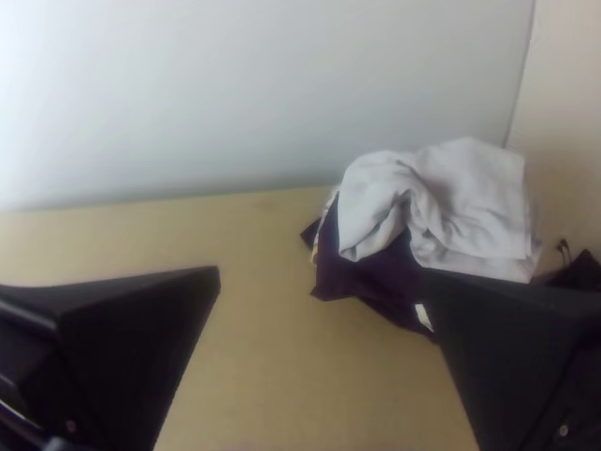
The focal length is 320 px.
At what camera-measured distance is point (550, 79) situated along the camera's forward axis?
56.2 centimetres

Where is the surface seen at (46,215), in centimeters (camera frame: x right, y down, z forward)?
(-61.6, -0.5, 59.6)

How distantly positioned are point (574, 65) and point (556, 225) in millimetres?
685

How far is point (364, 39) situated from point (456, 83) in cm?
23.6

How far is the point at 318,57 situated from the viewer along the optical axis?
53.3cm

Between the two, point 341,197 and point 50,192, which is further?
point 50,192

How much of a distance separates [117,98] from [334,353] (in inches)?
23.73

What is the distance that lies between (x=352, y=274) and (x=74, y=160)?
692 mm

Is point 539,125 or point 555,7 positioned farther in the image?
point 539,125

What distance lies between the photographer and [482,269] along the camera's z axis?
0.949 ft

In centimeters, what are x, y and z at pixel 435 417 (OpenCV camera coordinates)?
(15.0, 22.9, 30.2)

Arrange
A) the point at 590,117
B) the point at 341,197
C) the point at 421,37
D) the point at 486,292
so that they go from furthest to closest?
the point at 590,117, the point at 421,37, the point at 341,197, the point at 486,292

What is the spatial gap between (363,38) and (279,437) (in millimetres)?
634

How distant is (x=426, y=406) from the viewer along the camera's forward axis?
0.314 m

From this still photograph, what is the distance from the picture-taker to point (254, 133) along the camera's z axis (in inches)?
24.87

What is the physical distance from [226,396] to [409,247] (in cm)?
27.8

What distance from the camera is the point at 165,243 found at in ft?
1.726

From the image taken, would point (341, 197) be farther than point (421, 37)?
No

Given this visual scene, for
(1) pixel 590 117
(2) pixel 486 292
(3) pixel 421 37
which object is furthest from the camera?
(1) pixel 590 117

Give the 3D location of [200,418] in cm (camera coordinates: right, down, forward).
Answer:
(-12.1, 23.2, 31.9)

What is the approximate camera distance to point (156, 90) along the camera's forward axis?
1.774ft

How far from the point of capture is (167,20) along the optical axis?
449 millimetres

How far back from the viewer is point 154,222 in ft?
1.858
